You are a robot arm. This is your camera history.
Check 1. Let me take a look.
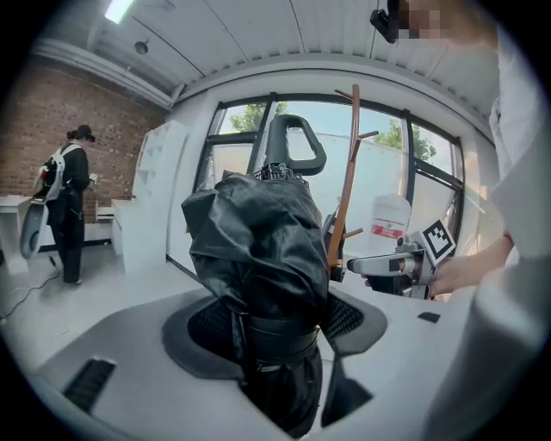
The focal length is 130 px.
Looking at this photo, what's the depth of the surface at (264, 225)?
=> 84 millimeters
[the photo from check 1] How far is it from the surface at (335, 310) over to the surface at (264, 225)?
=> 79 millimeters
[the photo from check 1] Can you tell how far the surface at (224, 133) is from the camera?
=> 1551 millimeters
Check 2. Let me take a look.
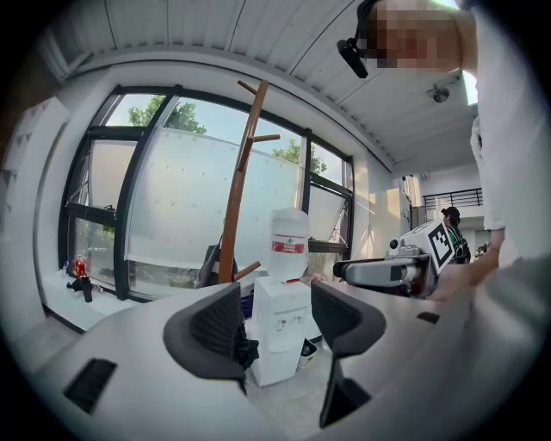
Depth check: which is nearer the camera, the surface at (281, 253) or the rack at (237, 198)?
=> the rack at (237, 198)
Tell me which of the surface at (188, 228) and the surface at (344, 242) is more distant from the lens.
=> the surface at (344, 242)
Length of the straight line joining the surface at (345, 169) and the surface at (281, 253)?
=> 2100 millimeters
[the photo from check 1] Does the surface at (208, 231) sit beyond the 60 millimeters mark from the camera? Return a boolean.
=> true
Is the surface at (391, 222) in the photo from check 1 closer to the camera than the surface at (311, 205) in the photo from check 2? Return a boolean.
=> true
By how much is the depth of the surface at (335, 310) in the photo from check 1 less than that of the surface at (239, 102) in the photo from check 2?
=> 1137 millimeters
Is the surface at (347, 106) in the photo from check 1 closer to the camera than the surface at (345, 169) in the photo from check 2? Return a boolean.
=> true
